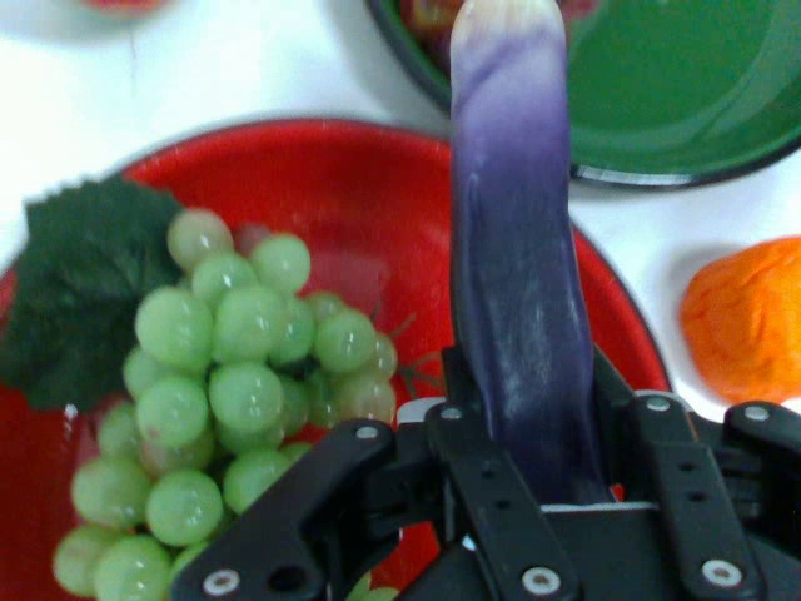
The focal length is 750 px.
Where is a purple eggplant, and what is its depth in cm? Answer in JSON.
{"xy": [516, 288], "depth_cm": 17.2}
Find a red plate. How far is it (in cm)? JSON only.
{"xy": [364, 202], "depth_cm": 28.4}
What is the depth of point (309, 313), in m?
0.24
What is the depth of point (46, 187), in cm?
28.3
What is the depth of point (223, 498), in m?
0.22
